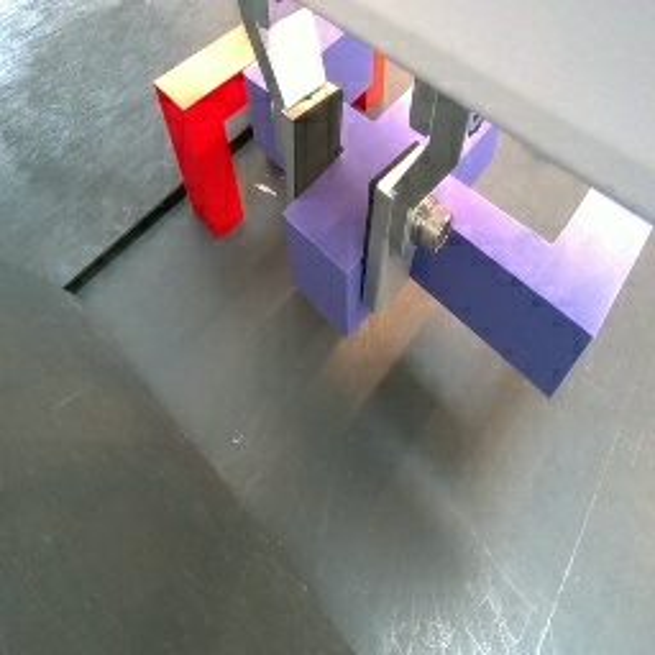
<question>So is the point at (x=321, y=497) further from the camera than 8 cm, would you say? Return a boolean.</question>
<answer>True</answer>
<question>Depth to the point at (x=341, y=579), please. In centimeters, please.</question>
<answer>16.0 cm, roughly.</answer>
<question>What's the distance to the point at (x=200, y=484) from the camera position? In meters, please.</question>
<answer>Maybe 0.164 m.</answer>
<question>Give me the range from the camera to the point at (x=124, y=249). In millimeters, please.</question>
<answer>Roughly 248 mm.</answer>
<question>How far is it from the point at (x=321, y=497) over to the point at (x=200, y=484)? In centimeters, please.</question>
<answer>~5.1 cm</answer>
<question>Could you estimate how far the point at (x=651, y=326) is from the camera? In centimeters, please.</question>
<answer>The point at (x=651, y=326) sits about 20.6 cm away.</answer>
